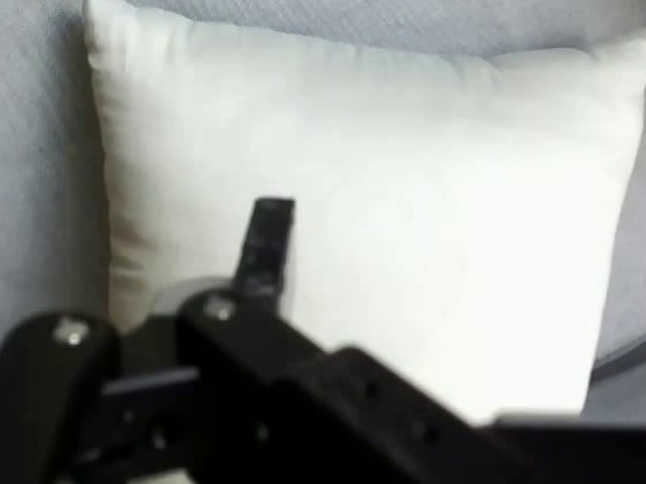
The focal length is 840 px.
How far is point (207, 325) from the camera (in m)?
0.11
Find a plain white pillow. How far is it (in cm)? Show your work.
Pixel: (374, 166)
Edges: (108, 192), (613, 230)
Apparent size = √((613 − 108)² + (230 − 192)²) = 506 px
Real size ≈ 24.7 cm
Depth = focal length × real size / apparent size = 840 × 24.7 / 506 = 41.0 cm
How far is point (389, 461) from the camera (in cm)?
8.1
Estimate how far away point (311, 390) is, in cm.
9.1
